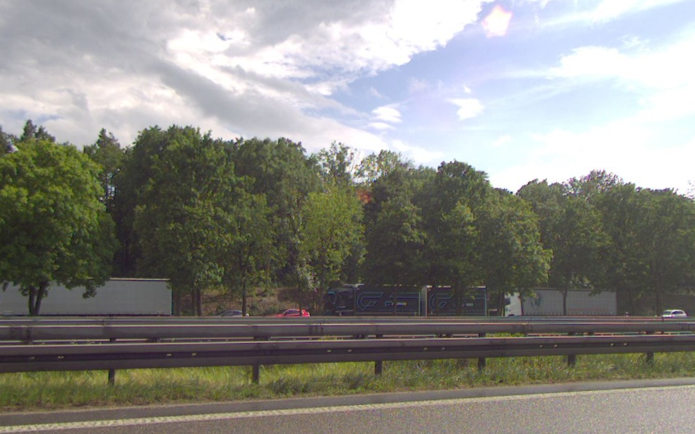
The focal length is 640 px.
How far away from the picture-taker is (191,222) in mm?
36709

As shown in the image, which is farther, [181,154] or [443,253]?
[443,253]

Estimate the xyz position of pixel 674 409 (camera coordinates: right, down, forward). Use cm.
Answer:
(385, 221, 788)

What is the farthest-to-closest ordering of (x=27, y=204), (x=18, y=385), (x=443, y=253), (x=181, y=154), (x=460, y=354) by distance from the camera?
1. (x=443, y=253)
2. (x=181, y=154)
3. (x=27, y=204)
4. (x=460, y=354)
5. (x=18, y=385)

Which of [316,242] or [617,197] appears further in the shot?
[617,197]

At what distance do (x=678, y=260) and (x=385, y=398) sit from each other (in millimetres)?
57827

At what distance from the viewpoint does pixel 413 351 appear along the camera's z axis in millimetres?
9782

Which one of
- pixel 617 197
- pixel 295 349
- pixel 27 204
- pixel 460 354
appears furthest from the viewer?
pixel 617 197

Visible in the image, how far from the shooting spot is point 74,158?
34.0 meters

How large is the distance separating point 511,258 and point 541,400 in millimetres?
40043

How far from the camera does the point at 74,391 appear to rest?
283 inches

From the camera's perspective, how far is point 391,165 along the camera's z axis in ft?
264

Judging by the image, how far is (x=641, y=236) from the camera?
63.5 m

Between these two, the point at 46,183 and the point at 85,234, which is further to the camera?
the point at 85,234

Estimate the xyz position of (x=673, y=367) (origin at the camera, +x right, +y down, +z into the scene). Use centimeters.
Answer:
(580, 261, 1197)

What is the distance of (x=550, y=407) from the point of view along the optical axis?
795cm

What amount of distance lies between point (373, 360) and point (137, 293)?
46.4m

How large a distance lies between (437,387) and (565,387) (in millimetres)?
1782

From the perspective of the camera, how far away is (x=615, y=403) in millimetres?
8247

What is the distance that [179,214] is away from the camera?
38.7 meters

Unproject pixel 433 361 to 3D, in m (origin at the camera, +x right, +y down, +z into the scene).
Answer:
(1.43, 2.31, 10.79)

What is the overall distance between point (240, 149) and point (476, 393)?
67.1 metres

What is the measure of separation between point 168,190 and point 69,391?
31.7 meters
